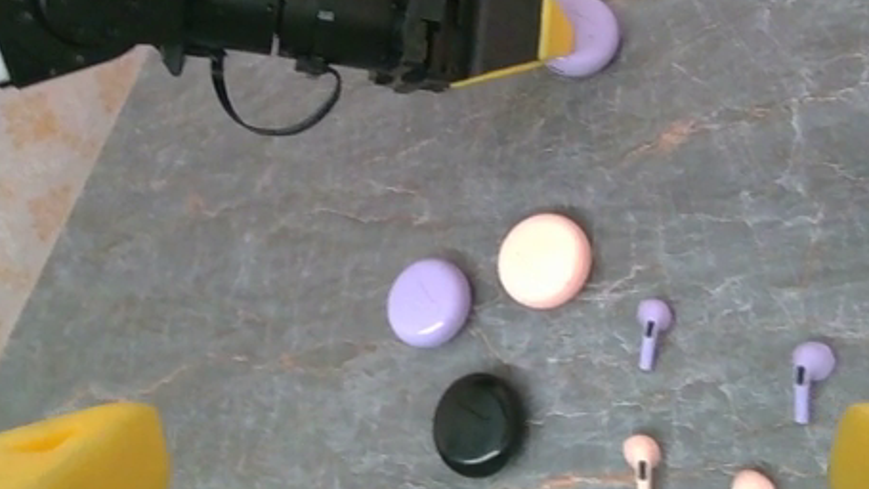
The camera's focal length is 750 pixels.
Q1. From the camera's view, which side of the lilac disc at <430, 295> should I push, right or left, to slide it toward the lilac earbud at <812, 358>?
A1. Left

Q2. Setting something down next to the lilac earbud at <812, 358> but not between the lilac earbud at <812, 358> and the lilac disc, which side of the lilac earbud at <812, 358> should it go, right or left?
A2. Right

